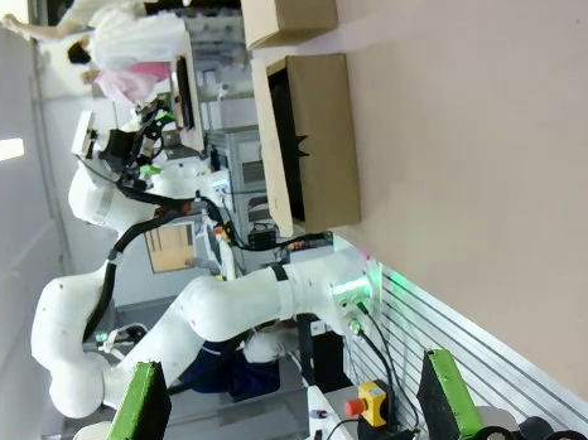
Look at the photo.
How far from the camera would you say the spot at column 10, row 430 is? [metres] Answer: 2.475 m
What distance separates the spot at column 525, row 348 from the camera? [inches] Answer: 14.2 in
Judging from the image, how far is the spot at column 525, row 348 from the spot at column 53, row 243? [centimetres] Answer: 490.3 cm
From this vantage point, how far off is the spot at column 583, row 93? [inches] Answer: 10.5 in
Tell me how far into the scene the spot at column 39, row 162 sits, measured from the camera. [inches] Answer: 175.0 in
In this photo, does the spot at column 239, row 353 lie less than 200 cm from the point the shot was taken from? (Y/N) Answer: N
